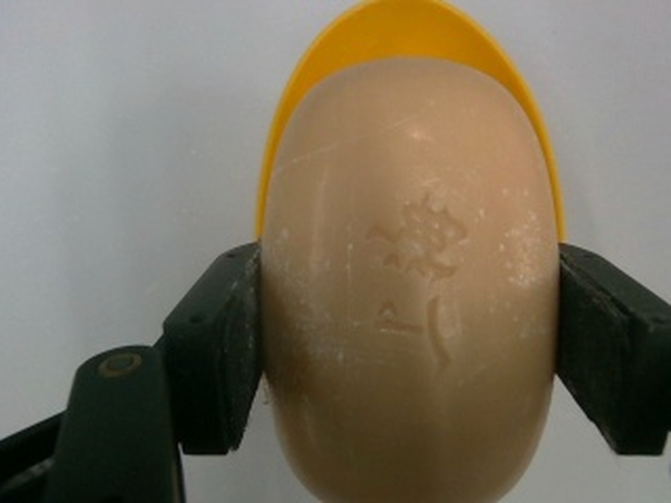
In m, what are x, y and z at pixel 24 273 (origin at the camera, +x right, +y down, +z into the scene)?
(-0.112, 0.008, 0.172)

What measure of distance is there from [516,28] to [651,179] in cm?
7.7

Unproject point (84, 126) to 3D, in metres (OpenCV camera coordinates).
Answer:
(-0.092, -0.046, 0.174)

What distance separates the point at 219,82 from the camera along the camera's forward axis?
17.2cm

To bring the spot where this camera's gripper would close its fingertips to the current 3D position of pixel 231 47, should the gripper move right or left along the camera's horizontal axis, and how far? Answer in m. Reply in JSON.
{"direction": "left", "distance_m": 0.056}

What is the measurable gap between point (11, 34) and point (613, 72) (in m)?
0.228

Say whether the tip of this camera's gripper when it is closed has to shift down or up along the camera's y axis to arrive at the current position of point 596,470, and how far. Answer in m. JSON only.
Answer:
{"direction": "down", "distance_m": 0.071}

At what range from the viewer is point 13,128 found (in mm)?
176

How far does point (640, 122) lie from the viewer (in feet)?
0.535

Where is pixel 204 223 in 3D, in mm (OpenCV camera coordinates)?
(-47, -10, 169)

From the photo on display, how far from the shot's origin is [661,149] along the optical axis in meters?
0.162

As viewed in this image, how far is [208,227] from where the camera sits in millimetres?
169

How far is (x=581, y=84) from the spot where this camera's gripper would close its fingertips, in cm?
11.7

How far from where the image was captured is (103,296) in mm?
170

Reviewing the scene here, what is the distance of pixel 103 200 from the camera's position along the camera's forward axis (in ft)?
0.565

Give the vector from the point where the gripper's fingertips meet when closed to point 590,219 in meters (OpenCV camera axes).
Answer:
(0.077, -0.018, 0.050)

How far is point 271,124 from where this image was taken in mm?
166

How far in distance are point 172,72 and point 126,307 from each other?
0.088m

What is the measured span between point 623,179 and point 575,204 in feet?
0.069

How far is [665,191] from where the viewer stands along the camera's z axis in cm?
16.0

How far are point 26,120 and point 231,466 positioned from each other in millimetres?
147

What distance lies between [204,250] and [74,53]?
90 mm
